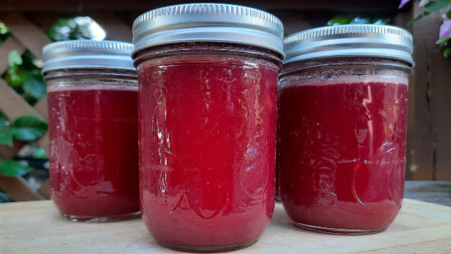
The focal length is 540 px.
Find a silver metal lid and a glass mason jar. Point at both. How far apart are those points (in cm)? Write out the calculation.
Silver metal lid: at (350, 43), depth ≈ 28.5 cm
Glass mason jar: at (343, 127), depth ≈ 28.7 cm
Offset in the image plane ≈ 4.3 cm
Depth offset = 28.7 − 28.5 = 0.2 cm
Distance = √(offset in the image plane² + depth offset²) = √(4.3² + 0.2²) = 4.3 cm
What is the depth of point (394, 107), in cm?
29.1
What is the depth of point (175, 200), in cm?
26.2
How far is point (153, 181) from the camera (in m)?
0.27
